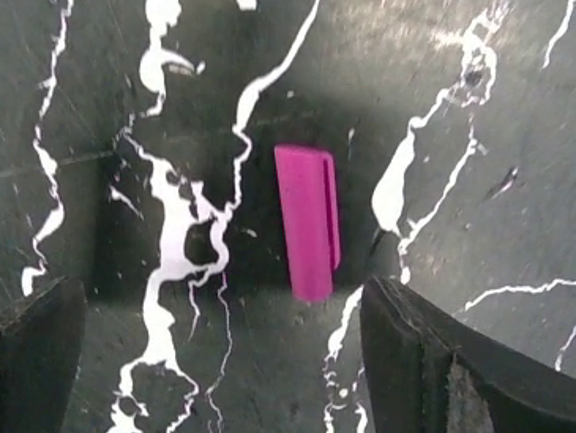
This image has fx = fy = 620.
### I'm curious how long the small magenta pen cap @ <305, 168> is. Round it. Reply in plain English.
Best guess, 0.04 metres.

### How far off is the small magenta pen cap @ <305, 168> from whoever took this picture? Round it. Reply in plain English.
Approximately 0.15 metres.

